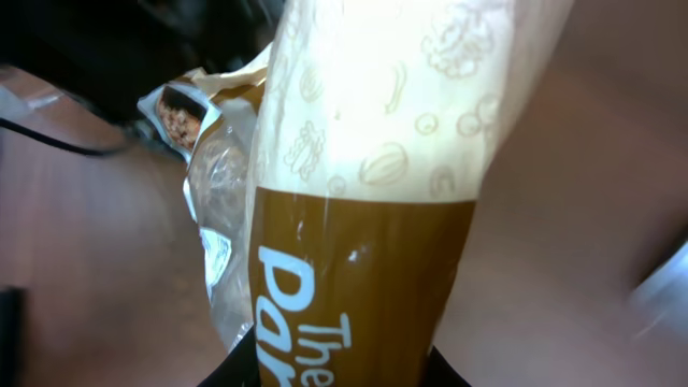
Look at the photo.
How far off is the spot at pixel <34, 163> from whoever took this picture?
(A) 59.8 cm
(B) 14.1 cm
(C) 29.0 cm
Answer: A
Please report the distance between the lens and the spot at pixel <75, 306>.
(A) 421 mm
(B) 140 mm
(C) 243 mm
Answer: A
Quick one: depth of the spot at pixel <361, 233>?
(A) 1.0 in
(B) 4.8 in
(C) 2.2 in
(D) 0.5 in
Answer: C
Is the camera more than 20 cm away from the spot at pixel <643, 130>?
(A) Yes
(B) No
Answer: A
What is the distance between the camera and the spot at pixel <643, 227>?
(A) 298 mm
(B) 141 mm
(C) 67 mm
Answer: A
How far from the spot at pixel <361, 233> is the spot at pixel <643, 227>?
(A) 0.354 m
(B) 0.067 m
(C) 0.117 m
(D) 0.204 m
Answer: A
